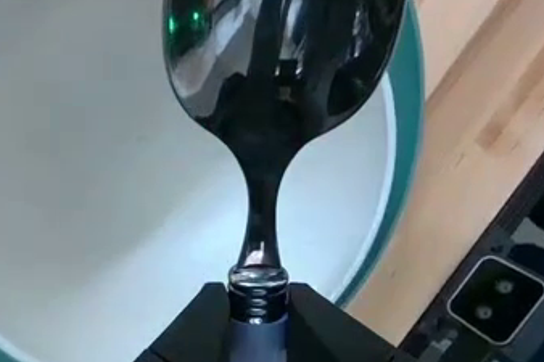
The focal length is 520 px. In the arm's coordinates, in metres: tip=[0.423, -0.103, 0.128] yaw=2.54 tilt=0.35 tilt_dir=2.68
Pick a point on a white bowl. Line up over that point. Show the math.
White bowl: at (76, 190)
Going straight down, the gripper lands at: (140, 180)
Error right in the picture: about -0.028 m
Error up in the picture: about -0.003 m
Picture right, in the arm's axes = (cos(yaw), sin(yaw)) = (cos(2.54), sin(2.54)) = (-0.824, 0.566)
Picture up, in the arm's axes = (-sin(yaw), cos(yaw)) = (-0.566, -0.824)
Move = error right * picture right + error up * picture up = -0.028 * (-0.824, 0.566) + (-0.003) * (-0.566, -0.824) = (0.025, -0.013) m
New position = tip + move = (0.423, -0.103) + (0.025, -0.013) = (0.448, -0.116) m
Length of the move = sqrt(0.025^2 + (-0.013)^2) = 0.028 m
Lined up before the move (within 0.02 m)? 0.028 >= 0.02, so no
